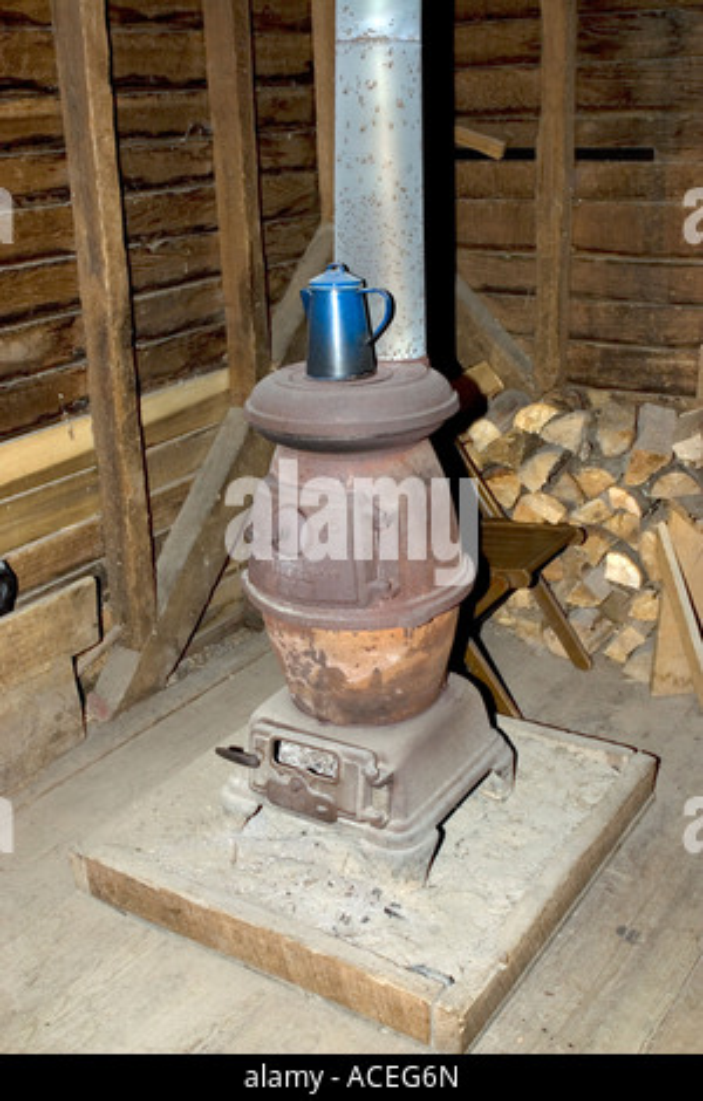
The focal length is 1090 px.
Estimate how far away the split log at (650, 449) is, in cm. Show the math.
Opposite edges: (659, 404), (640, 486)
True size ≈ 29.5 cm
Size in the image = sqrt((659 - 640)^2 + (486 - 404)^2) = 84 px
Depth = focal length * true size / size in the image = 1090 * 29.5 / 84 = 382.8 cm
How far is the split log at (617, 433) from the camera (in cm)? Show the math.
Opposite edges: (615, 400), (615, 458)
True size ≈ 20.8 cm
Size in the image = 458 - 400 = 58 px
Depth = focal length * true size / size in the image = 1090 * 20.8 / 58 = 390.9 cm
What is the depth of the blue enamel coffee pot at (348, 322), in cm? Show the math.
Opposite edges: (343, 263), (343, 381)
True size ≈ 26.7 cm
Size in the image = 381 - 263 = 118 px
Depth = focal length * true size / size in the image = 1090 * 26.7 / 118 = 246.6 cm
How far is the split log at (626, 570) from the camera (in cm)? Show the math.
Opposite edges: (623, 552), (623, 587)
True size ≈ 12.5 cm
Size in the image = 587 - 552 = 35 px
Depth = focal length * true size / size in the image = 1090 * 12.5 / 35 = 389.3 cm
